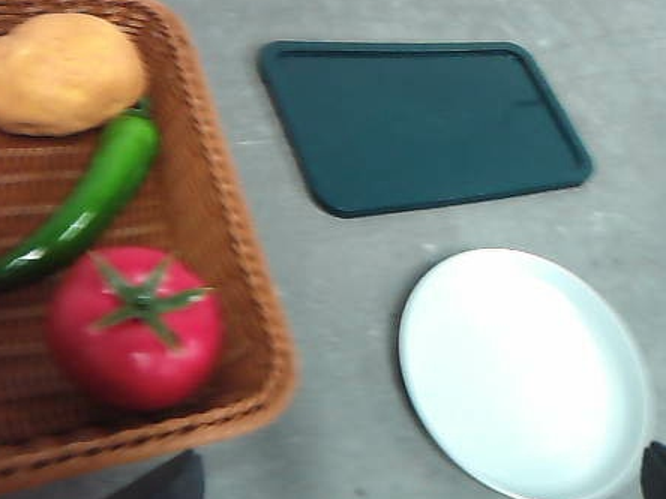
Question: Is the gripper to the left or right of the green pepper in the image?
[A] right [B] left
Answer: [A] right

Question: If the green pepper stays put, which way does the plate located at (x=525, y=375) go to reach it, right or left?
[A] right [B] left
Answer: [B] left

Question: To bring the wicker basket located at (x=15, y=427) to the plate located at (x=525, y=375), should the robot move it toward the left or the right side of the image?
[A] left [B] right
Answer: [B] right

Question: Compared with the tomato located at (x=135, y=327), which side is the wicker basket located at (x=15, y=427) on in the image, left or right?
[A] left [B] right
Answer: [A] left

Question: Is the plate located at (x=525, y=375) closer to the camera or farther from it than the tomato located at (x=135, y=327)?
[A] closer [B] farther
Answer: [B] farther

Question: Please state whether the plate located at (x=525, y=375) is down or up from the green pepper in the image frame.
[A] up [B] down
Answer: [B] down

